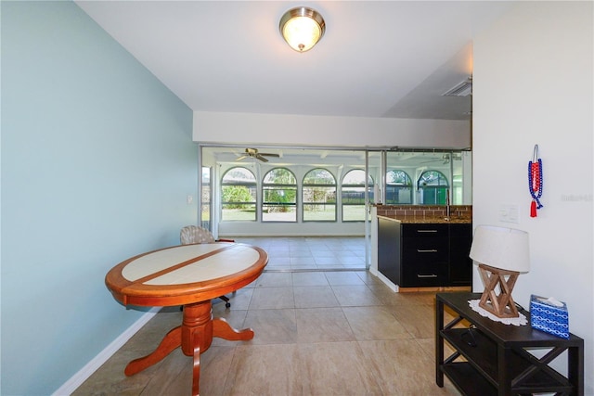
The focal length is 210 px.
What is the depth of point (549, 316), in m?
1.00
